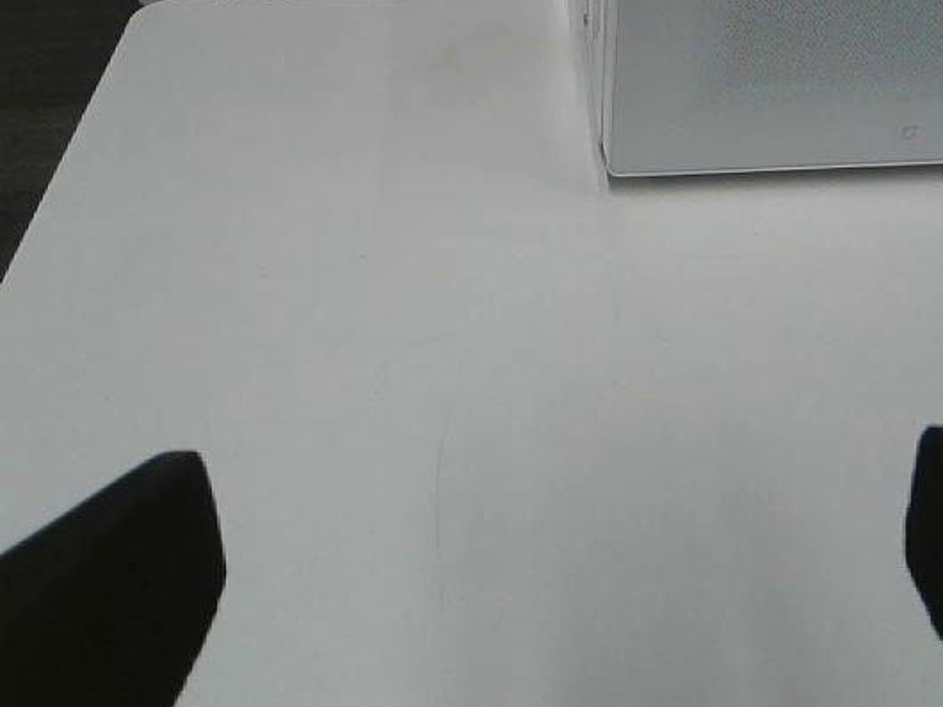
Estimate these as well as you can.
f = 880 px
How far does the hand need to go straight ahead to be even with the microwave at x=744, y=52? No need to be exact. Measured along the approach axis, the fingertips are short of the microwave at x=744, y=52 by 15 inches.
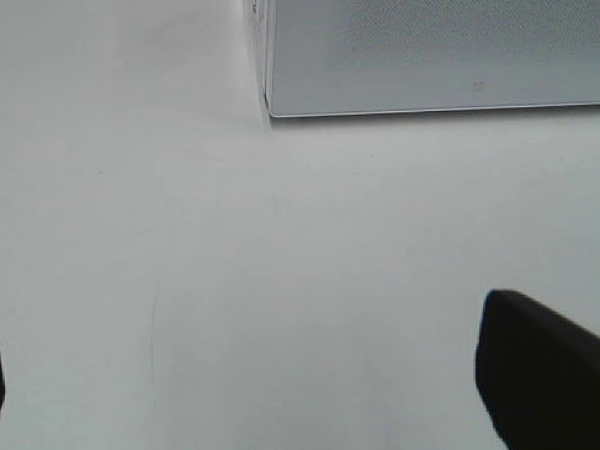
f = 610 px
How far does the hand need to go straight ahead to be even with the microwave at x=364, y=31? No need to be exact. Measured along the approach axis, the fingertips are short of the microwave at x=364, y=31 by 15 inches.
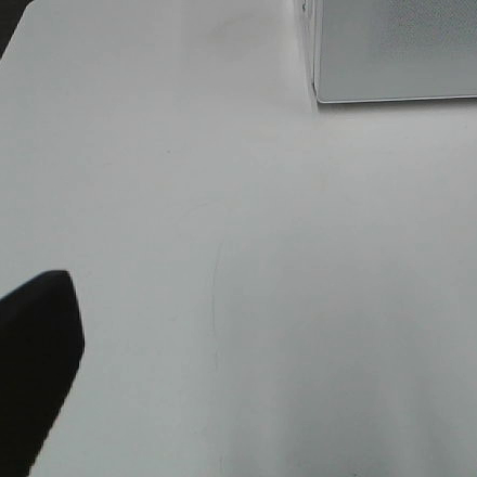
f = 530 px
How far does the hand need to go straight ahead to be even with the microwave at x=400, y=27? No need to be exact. Measured along the approach axis, the fingertips are short of the microwave at x=400, y=27 by 15 inches.
